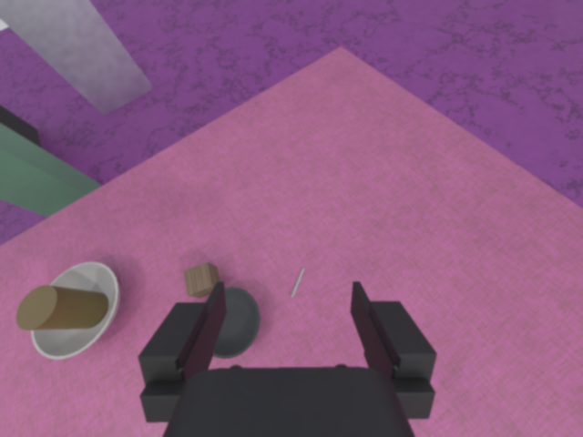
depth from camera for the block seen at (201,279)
0.293 meters

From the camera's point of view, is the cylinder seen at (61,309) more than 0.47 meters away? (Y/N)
N

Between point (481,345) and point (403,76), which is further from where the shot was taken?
Point (403,76)

